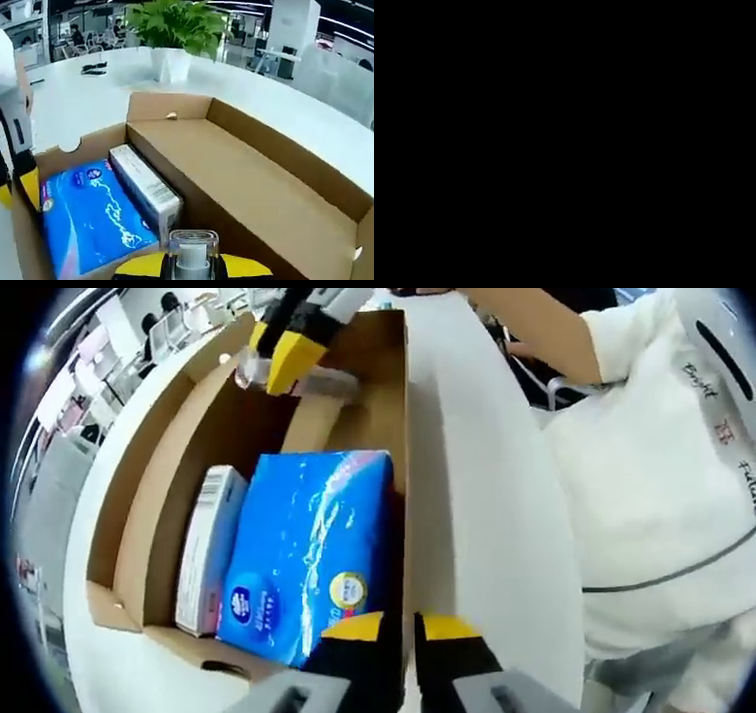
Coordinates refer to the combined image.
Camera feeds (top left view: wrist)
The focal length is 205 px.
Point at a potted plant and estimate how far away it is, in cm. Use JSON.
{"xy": [172, 29], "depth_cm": 53.6}
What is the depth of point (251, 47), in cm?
445.4
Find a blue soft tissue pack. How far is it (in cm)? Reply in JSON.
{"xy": [90, 216], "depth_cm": 17.3}
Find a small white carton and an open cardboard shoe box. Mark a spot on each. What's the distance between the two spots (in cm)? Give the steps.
Small white carton: at (147, 188), depth ~ 19.7 cm
Open cardboard shoe box: at (277, 185), depth ~ 21.1 cm
Offset across the image ~ 13.9 cm
Depth offset = 21.1 - 19.7 = 1.4 cm
Distance = sqrt(offset across the image**2 + depth offset**2) = sqrt(13.9**2 + 1.4**2) = 14.0 cm
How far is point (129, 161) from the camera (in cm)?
22.9
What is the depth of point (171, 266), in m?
0.103
